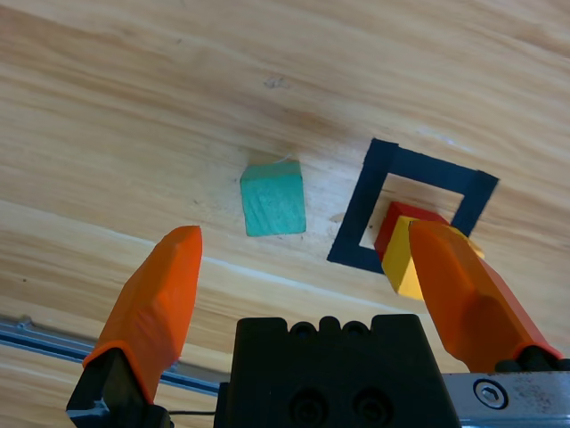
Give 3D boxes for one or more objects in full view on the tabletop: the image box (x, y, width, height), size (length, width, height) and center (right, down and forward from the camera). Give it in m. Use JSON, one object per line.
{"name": "green wooden block", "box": [240, 161, 66, 75], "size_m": [0.043, 0.040, 0.041], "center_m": [-0.007, -0.014, 0.247]}

